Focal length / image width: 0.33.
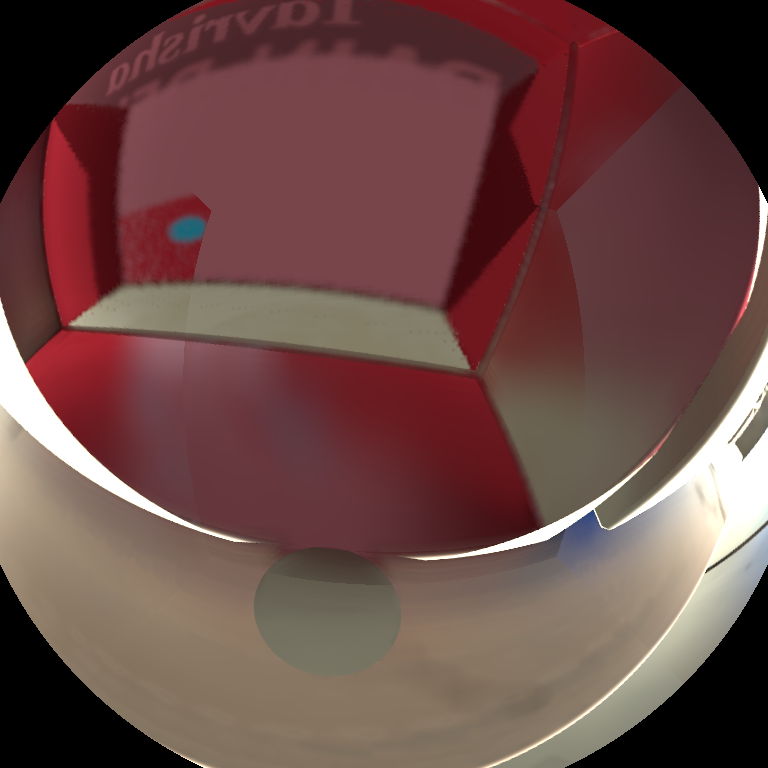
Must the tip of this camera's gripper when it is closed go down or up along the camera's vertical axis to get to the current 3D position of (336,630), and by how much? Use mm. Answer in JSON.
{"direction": "down", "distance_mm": 24}

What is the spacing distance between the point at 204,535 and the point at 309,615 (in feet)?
0.060

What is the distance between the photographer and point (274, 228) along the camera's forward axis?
0.024 m

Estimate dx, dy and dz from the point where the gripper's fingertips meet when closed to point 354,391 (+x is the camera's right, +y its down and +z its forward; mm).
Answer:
(4, -4, -128)

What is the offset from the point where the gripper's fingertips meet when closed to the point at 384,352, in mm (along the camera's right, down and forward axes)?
(7, -9, -123)

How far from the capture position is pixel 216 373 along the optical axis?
2.7 centimetres

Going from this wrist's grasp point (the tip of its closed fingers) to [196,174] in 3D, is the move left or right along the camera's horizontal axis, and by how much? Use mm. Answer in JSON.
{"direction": "left", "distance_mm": 16}

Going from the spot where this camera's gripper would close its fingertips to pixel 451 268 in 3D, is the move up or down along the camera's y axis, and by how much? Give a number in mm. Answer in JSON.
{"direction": "up", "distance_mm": 19}

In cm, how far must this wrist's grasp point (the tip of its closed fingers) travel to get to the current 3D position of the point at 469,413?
12.9

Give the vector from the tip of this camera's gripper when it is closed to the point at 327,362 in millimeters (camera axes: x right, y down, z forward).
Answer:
(0, -8, -125)

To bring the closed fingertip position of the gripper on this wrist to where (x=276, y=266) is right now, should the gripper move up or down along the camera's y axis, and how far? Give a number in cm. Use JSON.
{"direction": "up", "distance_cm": 1.9}

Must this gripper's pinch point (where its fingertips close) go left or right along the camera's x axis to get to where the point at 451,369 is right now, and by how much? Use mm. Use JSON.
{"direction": "right", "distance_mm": 17}

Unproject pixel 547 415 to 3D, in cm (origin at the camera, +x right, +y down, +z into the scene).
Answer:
(1.7, 0.3, 2.2)

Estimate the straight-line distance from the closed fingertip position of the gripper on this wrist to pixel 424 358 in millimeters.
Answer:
123

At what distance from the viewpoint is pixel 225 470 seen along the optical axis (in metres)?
0.018

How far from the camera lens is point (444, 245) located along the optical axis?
0.085 feet

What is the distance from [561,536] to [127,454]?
0.144 feet

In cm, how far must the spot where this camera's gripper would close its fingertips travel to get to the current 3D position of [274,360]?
12.7

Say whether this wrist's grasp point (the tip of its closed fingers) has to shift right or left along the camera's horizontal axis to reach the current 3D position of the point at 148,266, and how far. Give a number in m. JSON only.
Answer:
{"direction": "left", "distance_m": 0.027}
